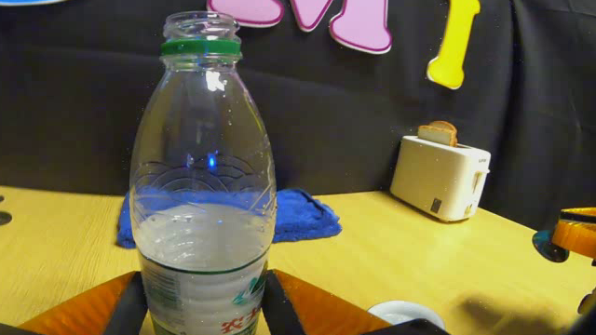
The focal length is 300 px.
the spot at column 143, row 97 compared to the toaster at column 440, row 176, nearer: the spot at column 143, row 97
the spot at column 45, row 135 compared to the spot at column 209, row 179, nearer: the spot at column 209, row 179
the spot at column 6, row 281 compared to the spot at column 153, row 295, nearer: the spot at column 153, row 295
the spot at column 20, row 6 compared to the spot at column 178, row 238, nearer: the spot at column 178, row 238
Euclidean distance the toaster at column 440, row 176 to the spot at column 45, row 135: 72.0 cm
